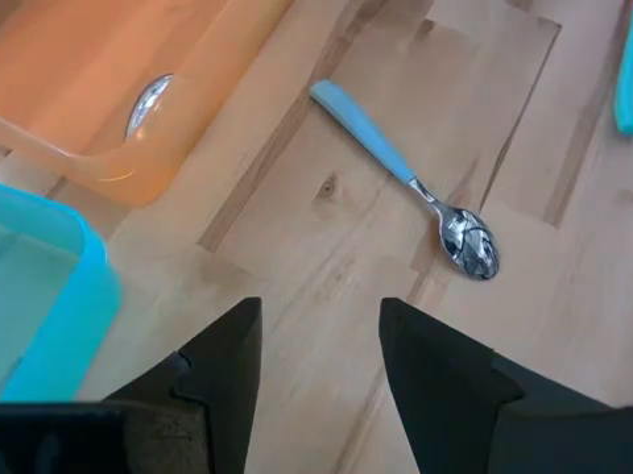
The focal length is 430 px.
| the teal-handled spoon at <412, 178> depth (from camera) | 10 inches |
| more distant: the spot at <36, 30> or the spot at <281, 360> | the spot at <36, 30> |
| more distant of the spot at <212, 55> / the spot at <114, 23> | the spot at <114, 23> |
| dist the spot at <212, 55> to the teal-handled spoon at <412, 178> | 5 inches |
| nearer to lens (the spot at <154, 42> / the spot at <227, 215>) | the spot at <227, 215> |
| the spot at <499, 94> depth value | 11 inches |
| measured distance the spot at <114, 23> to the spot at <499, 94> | 10 inches |
